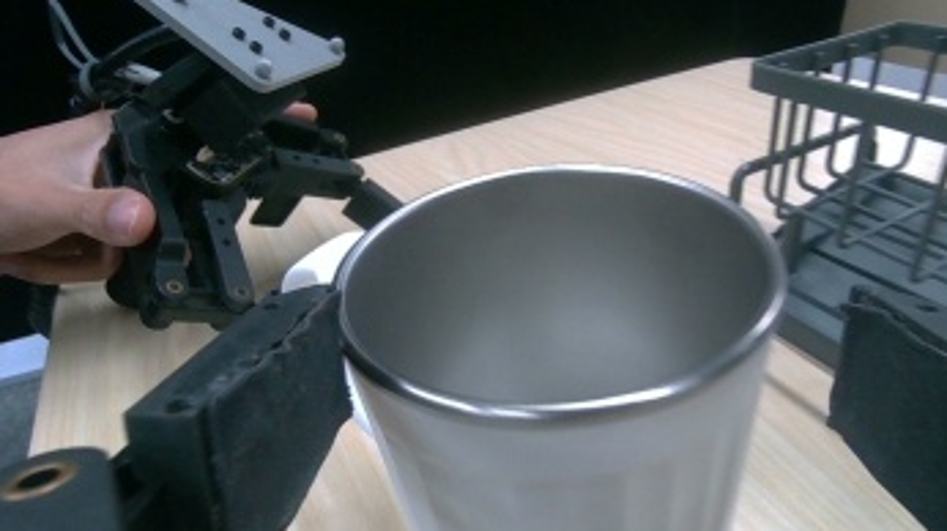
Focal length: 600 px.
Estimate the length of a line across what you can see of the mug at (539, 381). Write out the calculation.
Actual size ≈ 6.4 cm
Endpoints: (354, 381), (759, 381)
Apparent size = 759 − 354 = 405 px
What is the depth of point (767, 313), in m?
0.098
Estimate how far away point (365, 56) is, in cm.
89.1
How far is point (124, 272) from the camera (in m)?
0.267
